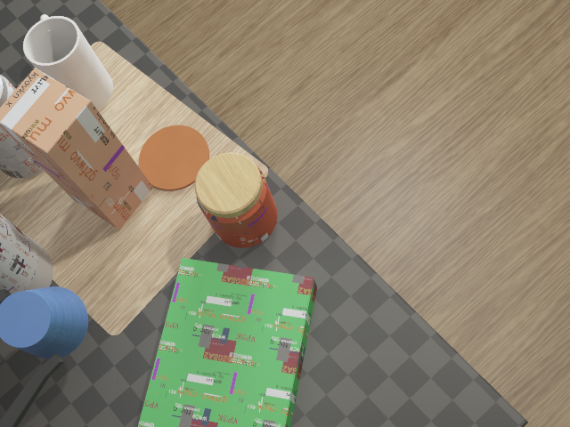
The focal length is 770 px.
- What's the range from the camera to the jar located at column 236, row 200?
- ~772 millimeters.
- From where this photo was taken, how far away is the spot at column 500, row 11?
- ~2030 millimeters.
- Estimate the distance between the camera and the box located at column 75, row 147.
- ~740 millimeters.
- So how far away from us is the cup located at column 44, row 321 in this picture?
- ~690 millimeters.
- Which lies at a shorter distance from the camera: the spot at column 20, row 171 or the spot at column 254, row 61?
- The spot at column 20, row 171.
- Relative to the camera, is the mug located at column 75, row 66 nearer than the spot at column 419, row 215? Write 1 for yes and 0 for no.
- 1
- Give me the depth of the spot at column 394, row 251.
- ~1817 millimeters.
